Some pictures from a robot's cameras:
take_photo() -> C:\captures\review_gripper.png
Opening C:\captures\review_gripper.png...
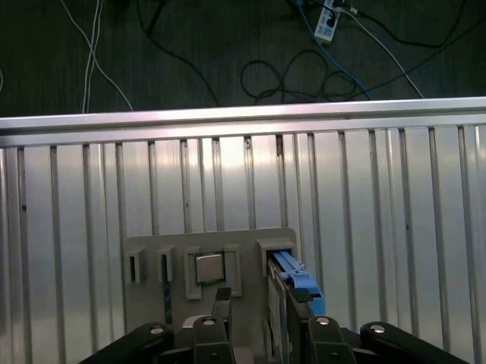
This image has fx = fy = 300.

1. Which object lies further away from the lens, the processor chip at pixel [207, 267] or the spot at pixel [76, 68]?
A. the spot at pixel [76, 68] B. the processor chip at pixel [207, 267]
A. the spot at pixel [76, 68]
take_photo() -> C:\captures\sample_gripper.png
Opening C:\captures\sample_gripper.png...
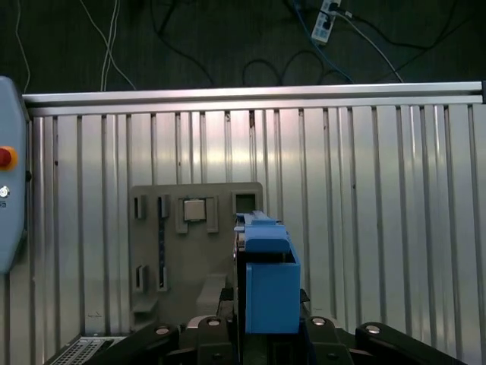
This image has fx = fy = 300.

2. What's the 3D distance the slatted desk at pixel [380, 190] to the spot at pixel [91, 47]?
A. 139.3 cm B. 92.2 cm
A. 139.3 cm
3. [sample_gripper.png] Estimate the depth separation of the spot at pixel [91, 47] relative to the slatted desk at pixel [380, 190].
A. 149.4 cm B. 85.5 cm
B. 85.5 cm
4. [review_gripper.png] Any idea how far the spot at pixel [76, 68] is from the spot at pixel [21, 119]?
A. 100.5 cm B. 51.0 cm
A. 100.5 cm
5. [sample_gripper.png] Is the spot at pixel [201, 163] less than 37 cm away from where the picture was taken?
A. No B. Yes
A. No
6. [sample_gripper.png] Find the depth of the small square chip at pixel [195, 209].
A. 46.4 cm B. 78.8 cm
A. 46.4 cm
